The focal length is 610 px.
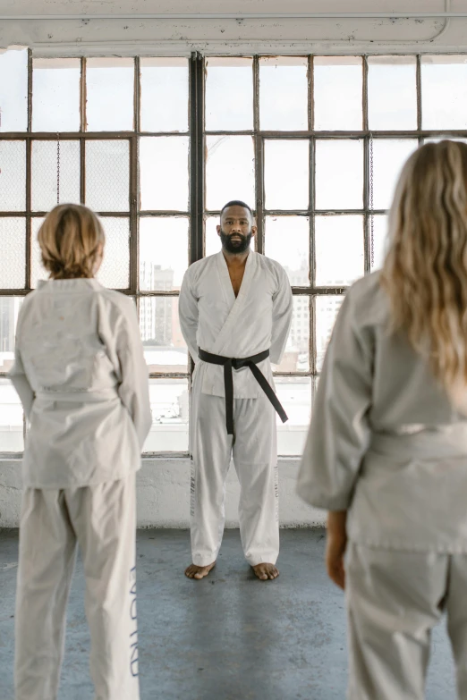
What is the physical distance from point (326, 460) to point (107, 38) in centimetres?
329

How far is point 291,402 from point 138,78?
2.14 metres

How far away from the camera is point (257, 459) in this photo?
9.95 ft

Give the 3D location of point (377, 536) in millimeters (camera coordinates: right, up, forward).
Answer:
(252, -328, 1076)

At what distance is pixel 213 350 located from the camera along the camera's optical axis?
9.92 feet

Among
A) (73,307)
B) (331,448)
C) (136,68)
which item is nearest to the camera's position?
(331,448)

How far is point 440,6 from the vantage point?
355cm

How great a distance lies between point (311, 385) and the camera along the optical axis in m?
3.74

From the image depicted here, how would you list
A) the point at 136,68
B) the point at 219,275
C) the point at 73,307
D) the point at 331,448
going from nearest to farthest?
the point at 331,448 < the point at 73,307 < the point at 219,275 < the point at 136,68

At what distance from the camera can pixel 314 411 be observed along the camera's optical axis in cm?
117

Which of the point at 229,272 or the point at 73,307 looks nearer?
the point at 73,307

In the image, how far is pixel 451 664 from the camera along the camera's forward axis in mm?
2104

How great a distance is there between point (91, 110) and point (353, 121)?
5.14ft

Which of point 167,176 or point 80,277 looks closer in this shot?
point 80,277

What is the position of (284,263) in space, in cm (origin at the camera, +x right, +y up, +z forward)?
(31, 53, 372)

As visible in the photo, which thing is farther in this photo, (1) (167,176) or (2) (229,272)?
(1) (167,176)

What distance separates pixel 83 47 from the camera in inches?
141

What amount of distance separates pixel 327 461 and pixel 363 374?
177mm

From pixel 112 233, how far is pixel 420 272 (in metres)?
2.88

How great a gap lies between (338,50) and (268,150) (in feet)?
2.30

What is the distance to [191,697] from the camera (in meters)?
1.92

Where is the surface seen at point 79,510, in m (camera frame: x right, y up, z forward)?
(-0.41, -0.43, 1.65)

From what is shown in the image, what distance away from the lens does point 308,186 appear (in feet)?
12.2
